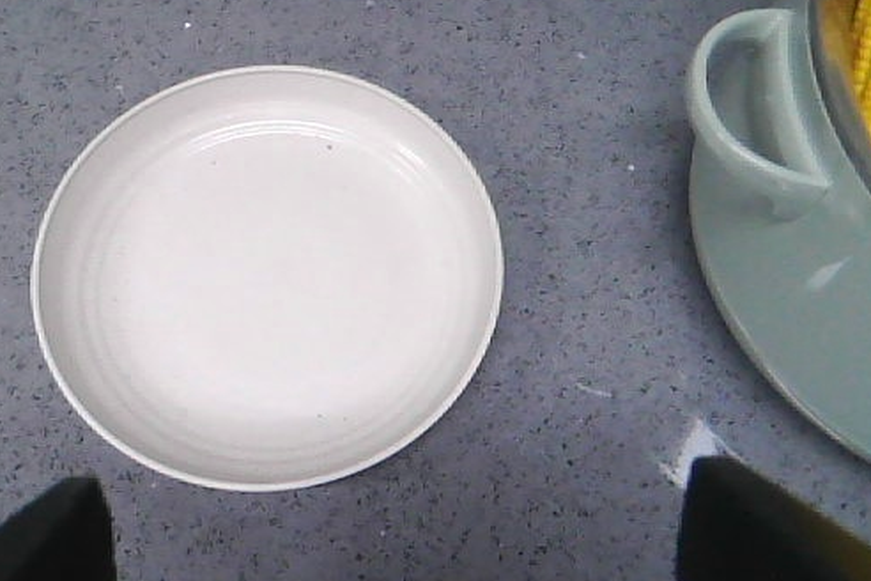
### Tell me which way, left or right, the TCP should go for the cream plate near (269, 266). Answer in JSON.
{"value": "left"}

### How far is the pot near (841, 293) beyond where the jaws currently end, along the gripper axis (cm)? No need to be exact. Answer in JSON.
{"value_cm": 17}

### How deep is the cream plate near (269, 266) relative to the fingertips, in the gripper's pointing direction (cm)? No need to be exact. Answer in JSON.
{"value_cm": 27}

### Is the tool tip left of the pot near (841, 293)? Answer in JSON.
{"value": true}

